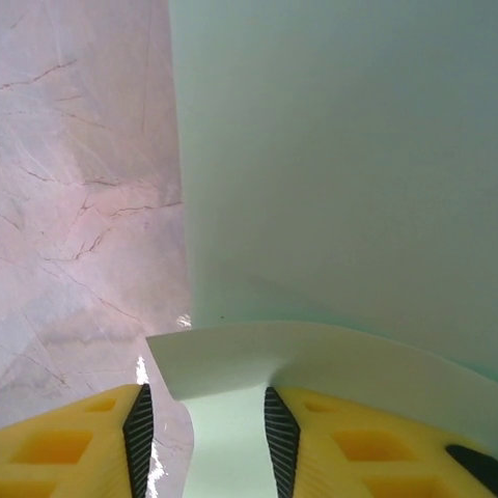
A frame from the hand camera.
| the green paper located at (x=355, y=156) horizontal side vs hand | right |
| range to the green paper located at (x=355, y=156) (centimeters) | 6.0 |
